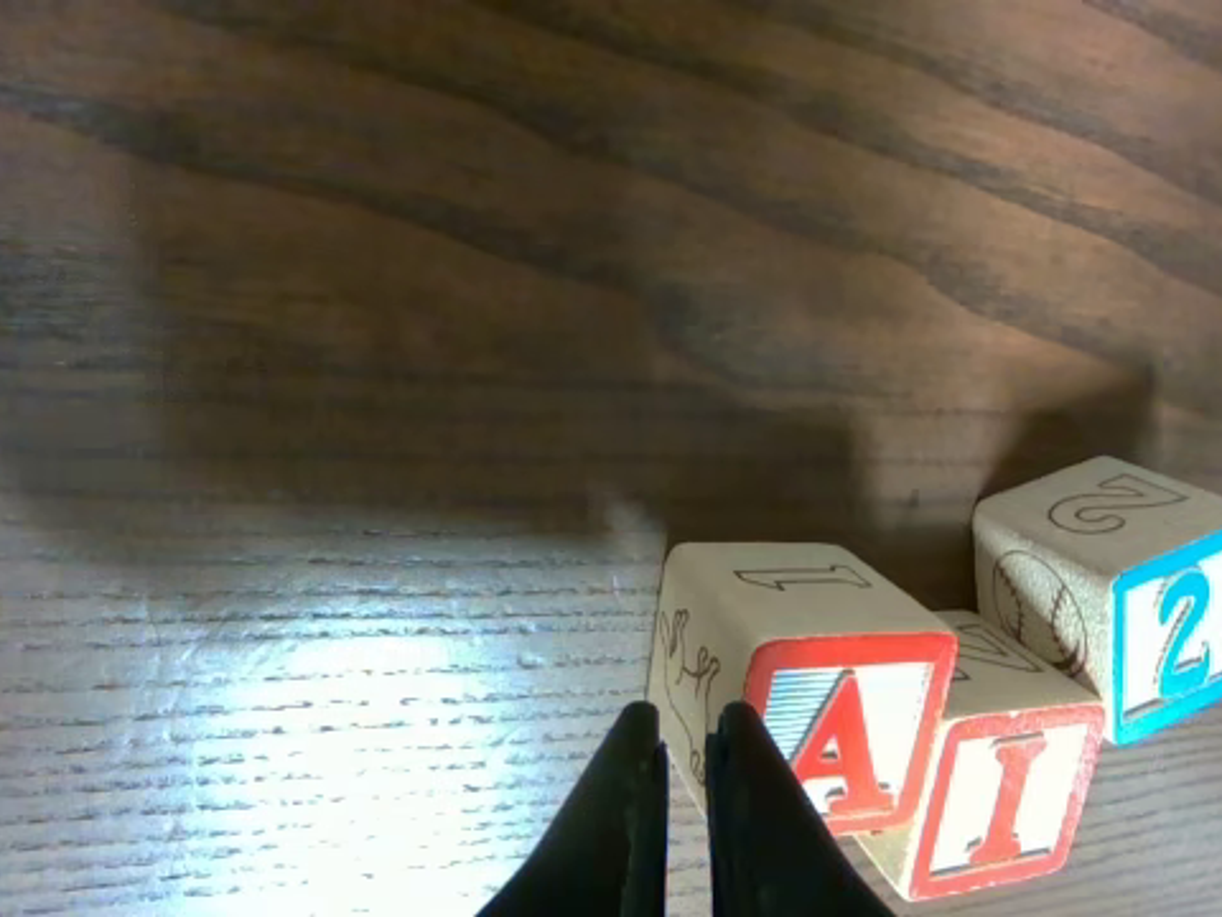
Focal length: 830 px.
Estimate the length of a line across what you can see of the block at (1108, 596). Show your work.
Real span ≈ 3.5 cm
Edge pixels: (1047, 658), (1211, 494)
Span in the image = √((1211 − 1047)² + (658 − 494)²) = 232 px
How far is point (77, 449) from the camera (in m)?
0.091
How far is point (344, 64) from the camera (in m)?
0.089
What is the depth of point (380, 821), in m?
0.117
